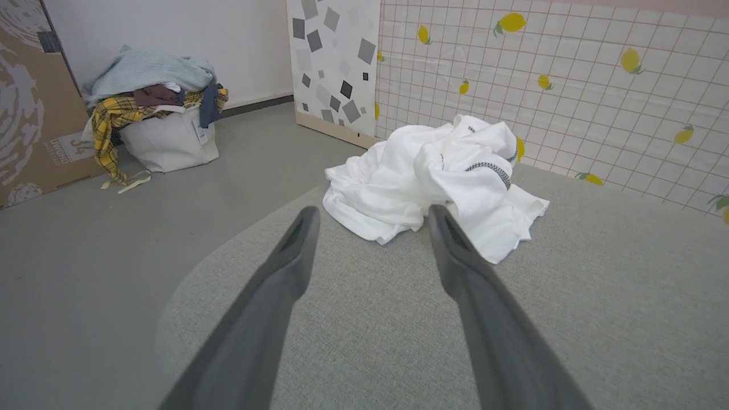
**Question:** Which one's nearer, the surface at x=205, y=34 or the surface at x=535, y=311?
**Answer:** surface at x=535, y=311

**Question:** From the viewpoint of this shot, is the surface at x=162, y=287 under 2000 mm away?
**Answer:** yes

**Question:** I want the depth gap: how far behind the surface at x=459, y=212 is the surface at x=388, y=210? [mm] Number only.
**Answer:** 73

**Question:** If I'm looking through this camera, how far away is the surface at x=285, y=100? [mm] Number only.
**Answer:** 1960

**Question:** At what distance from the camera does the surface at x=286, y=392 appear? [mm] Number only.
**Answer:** 184

